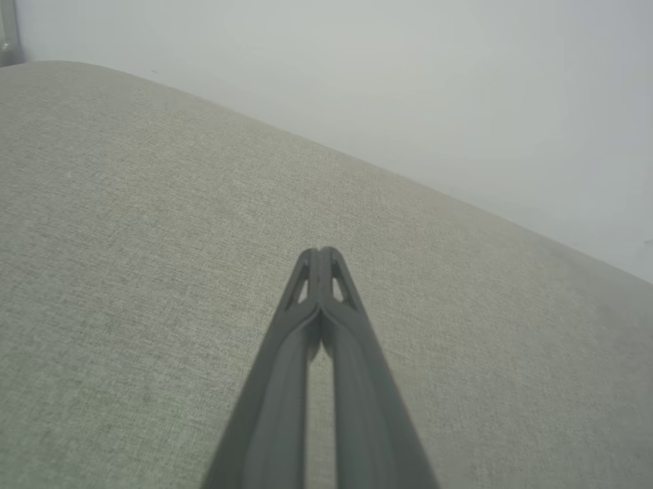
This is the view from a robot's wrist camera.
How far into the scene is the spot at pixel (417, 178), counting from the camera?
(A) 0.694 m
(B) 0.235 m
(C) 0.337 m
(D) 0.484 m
(A) 0.694 m
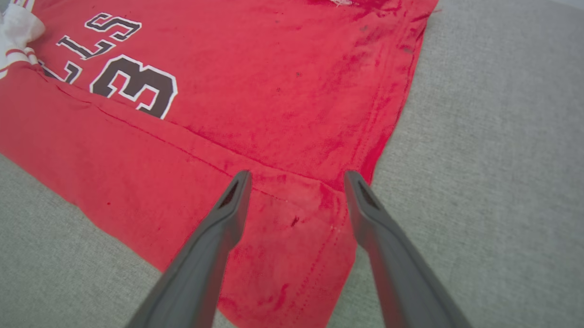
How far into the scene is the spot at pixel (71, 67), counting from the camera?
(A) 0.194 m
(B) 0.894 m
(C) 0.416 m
(A) 0.194 m
